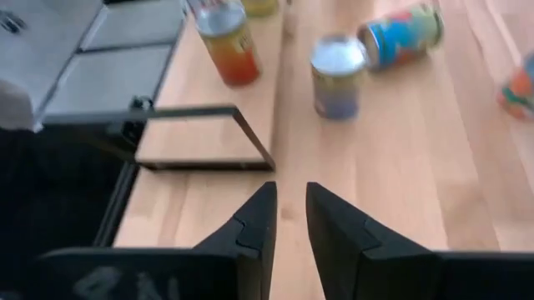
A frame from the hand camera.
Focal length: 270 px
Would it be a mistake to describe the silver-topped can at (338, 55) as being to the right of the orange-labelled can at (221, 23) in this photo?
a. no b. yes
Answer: a. no
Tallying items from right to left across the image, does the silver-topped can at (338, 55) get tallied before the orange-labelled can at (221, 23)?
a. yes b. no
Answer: a. yes
